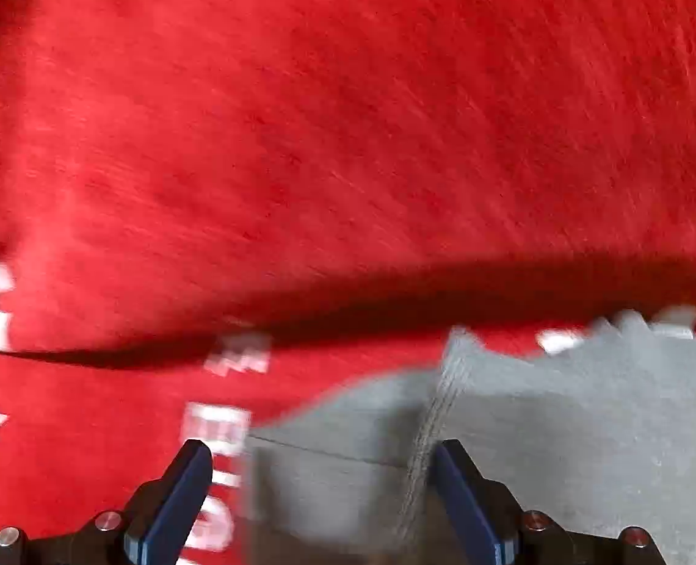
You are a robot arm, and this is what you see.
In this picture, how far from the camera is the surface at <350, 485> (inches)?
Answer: 5.7in
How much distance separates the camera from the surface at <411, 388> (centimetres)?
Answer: 16.6cm
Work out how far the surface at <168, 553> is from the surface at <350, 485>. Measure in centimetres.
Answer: 9.7cm
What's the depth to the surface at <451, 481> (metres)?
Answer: 0.093m
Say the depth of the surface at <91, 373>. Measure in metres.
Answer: 0.205m
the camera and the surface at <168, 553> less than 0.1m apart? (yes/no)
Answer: yes
